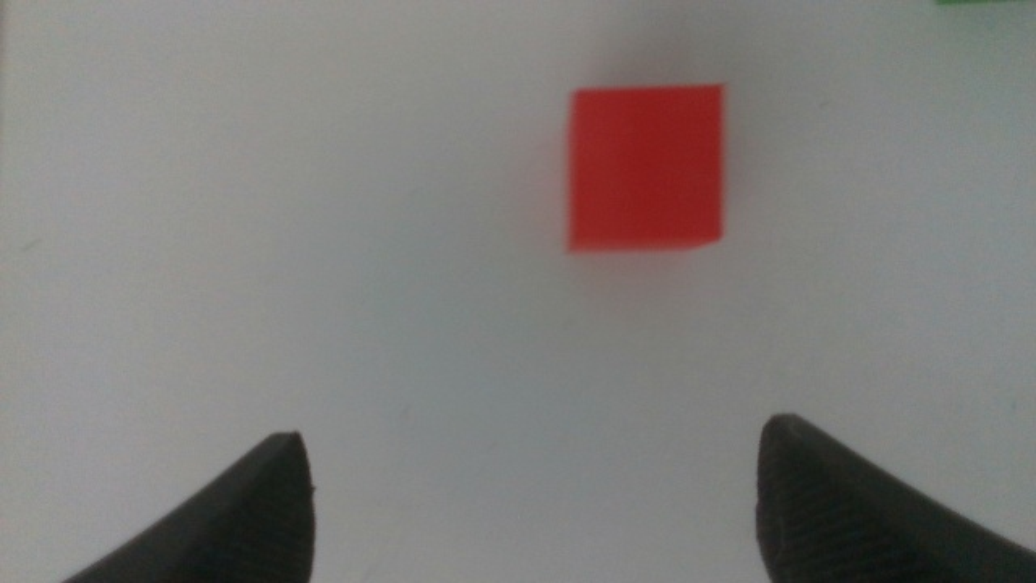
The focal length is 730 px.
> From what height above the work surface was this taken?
The camera is at 28.8 centimeters.
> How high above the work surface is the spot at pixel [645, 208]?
It's 5.6 centimeters up.
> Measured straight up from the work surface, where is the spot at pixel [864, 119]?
It's 0.0 centimeters up.
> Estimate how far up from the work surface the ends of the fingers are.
I'd estimate 16.9 centimeters.
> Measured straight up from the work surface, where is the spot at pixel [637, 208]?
It's 5.6 centimeters up.
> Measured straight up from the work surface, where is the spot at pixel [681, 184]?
It's 5.7 centimeters up.
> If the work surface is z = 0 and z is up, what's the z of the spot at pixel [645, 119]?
Its height is 5.9 centimeters.
